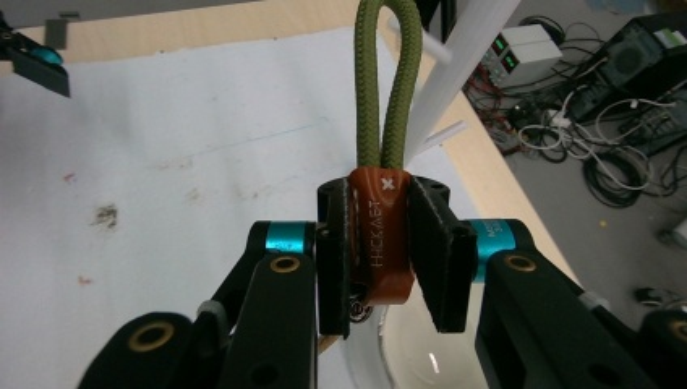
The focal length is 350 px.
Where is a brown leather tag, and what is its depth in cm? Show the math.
Location: (379, 265)
Opposite edges: (379, 167), (384, 303)
Apparent span = √((384 - 379)² + (303 - 167)²) = 136 px
Physical span ≈ 3.4 cm
Distance = focal length · physical span / apparent span = 350 · 3.4 / 136 = 8.8 cm
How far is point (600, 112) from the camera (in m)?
1.299
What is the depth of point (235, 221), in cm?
32.0
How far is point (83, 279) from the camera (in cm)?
28.0
